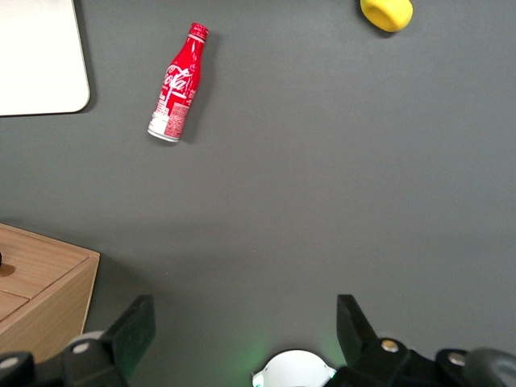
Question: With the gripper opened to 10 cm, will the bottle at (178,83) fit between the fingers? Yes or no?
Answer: yes

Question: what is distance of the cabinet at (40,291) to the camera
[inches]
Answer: ~17.8 in

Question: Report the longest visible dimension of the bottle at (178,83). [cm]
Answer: ~18.9 cm

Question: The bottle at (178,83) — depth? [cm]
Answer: ~47.8 cm

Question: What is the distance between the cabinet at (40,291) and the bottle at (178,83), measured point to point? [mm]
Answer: ~371 mm

